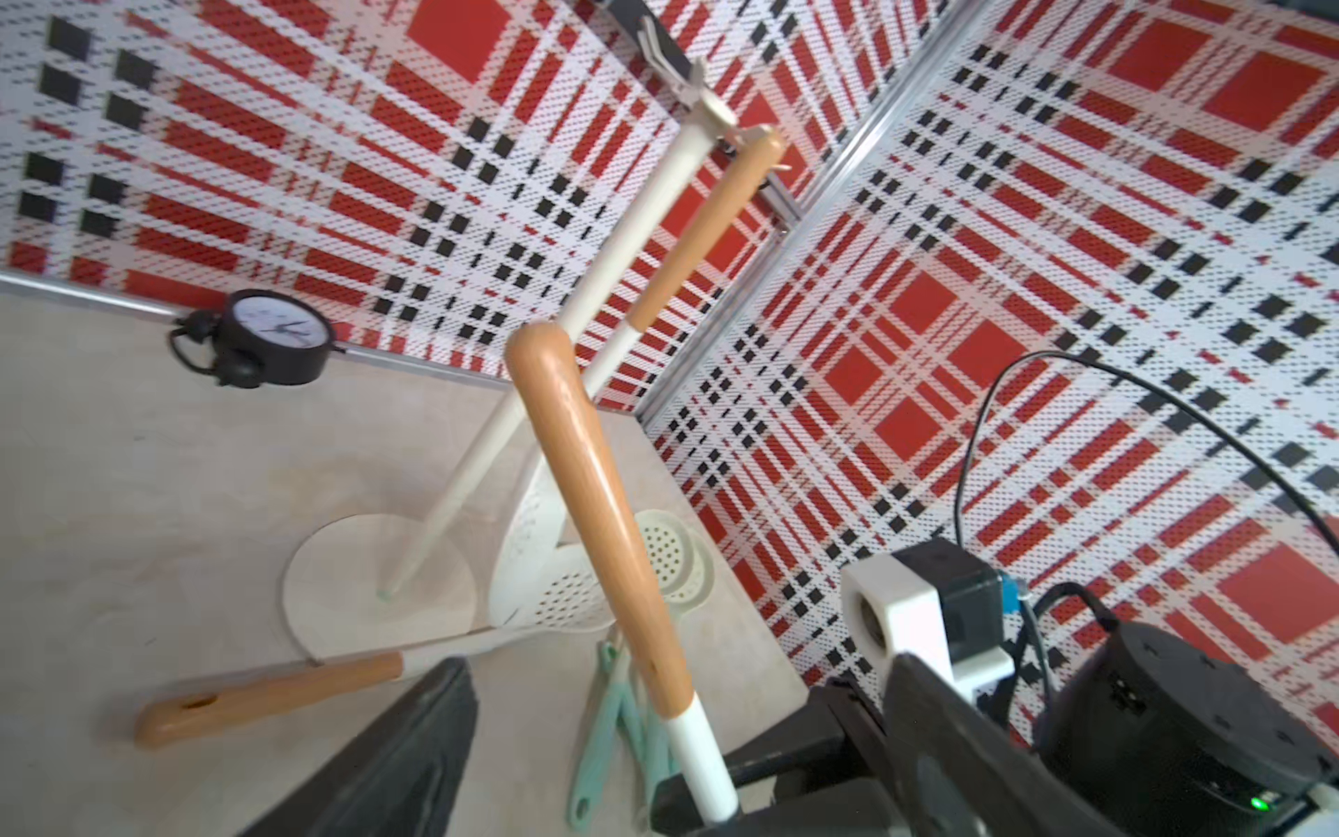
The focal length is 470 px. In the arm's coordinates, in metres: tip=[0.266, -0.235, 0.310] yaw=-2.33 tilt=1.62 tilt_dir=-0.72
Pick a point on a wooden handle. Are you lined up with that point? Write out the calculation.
Wooden handle: pixel (541, 361)
Going straight down, the gripper lands: below the image
Gap right in the image: about -0.057 m
Gap up in the image: about 0.056 m
Image right, in the arm's axes = (cos(yaw), sin(yaw)) = (cos(-2.33), sin(-2.33)) = (-0.688, -0.725)
Image up, in the arm's axes = (-sin(yaw), cos(yaw)) = (0.725, -0.688)
Move = gap right * image right + gap up * image up = -0.057 * (-0.688, -0.725) + 0.056 * (0.725, -0.688) = (0.080, 0.003) m
Target = tip + move = (0.266, -0.235) + (0.080, 0.003) = (0.346, -0.232) m
Distance to move = sqrt(0.080^2 + 0.003^2) = 0.080 m
Lined up (within 0.02 m)? 0.080 >= 0.02, so no
